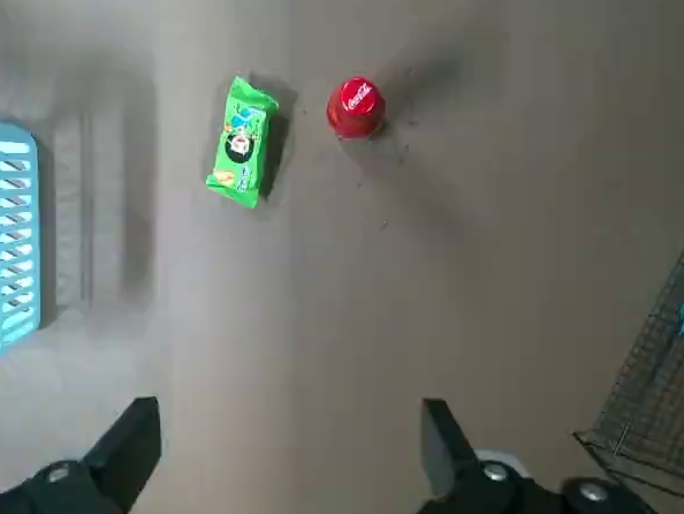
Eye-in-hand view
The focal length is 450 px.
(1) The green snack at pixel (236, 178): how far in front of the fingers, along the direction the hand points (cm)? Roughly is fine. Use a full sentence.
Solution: Moving straight along its axis, the tool tip reaches the level of the green snack at pixel (236, 178) after 34 centimeters.
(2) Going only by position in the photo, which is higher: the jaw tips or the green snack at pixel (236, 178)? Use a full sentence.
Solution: The green snack at pixel (236, 178) is higher in the photo.
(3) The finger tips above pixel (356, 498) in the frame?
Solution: Yes.
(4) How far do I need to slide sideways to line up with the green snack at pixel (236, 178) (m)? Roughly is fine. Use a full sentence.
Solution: To line the gripper up with the green snack at pixel (236, 178), it needs to move 0.08 meters left.
